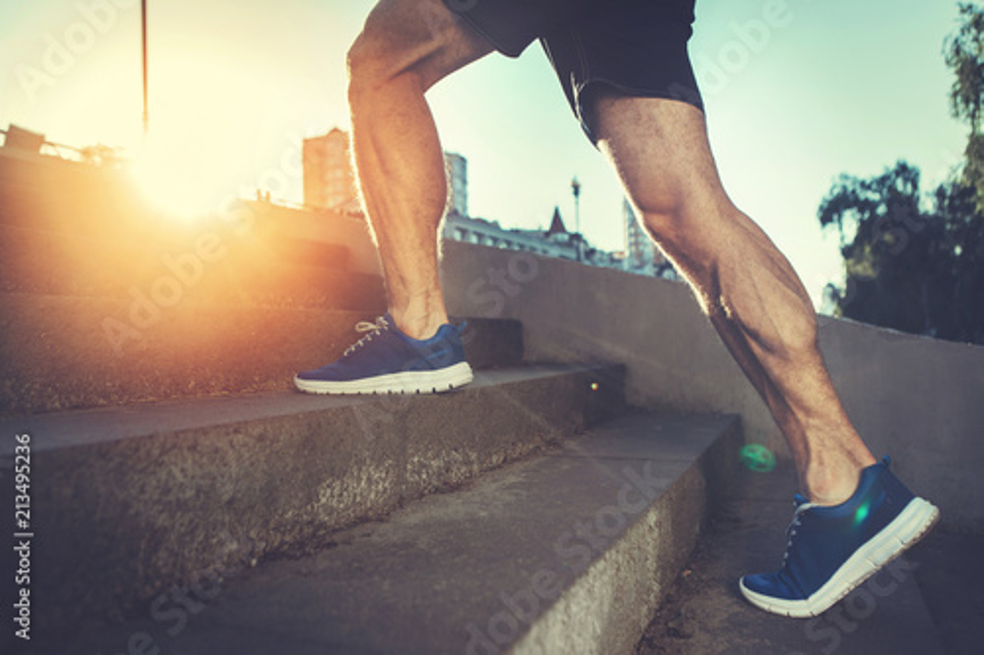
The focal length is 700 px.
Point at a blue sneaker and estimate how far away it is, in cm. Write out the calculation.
Pixel: (841, 545)
Endpoints: (754, 604), (912, 494)
Apparent span = √((912 - 754)² + (604 - 494)²) = 193 px
Physical span ≈ 27.0 cm
Distance from the camera = focal length · physical span / apparent span = 700 · 27.0 / 193 = 97.9 cm
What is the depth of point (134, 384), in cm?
102.7
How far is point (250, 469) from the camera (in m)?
0.818
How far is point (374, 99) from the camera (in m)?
1.251
